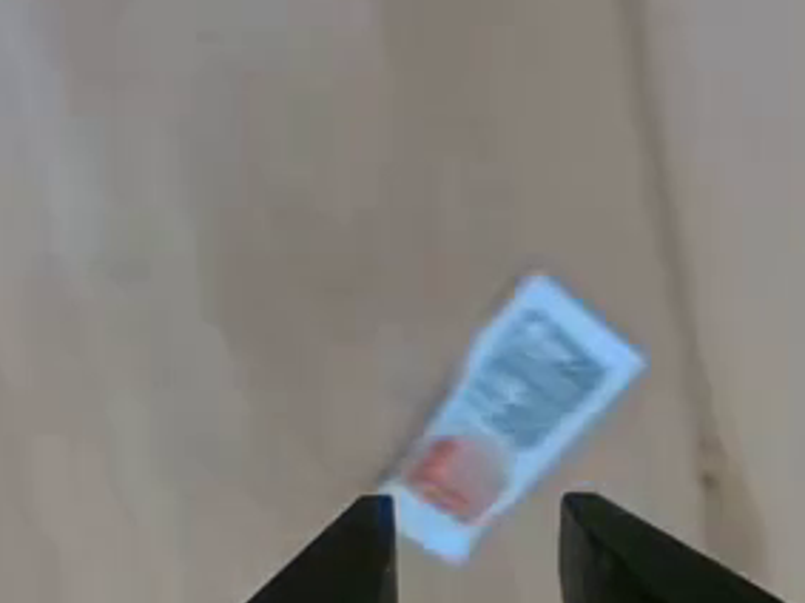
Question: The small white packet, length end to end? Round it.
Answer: 6 cm

